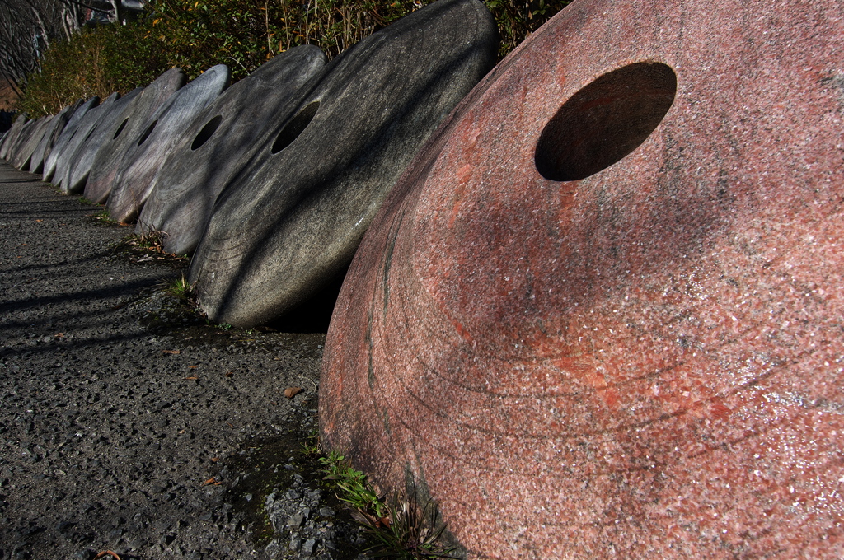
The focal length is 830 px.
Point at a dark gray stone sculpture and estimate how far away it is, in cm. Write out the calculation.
Position in the image: (221, 146)
Opposite edges: (147, 232), (304, 44)
Apparent size = √((304 − 147)² + (232 − 44)²) = 245 px
Actual size ≈ 90.0 cm
Distance = focal length × actual size / apparent size = 830 × 90.0 / 245 = 304.9 cm
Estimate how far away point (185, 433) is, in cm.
181.0
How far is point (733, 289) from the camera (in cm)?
122.3
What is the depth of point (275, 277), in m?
2.116
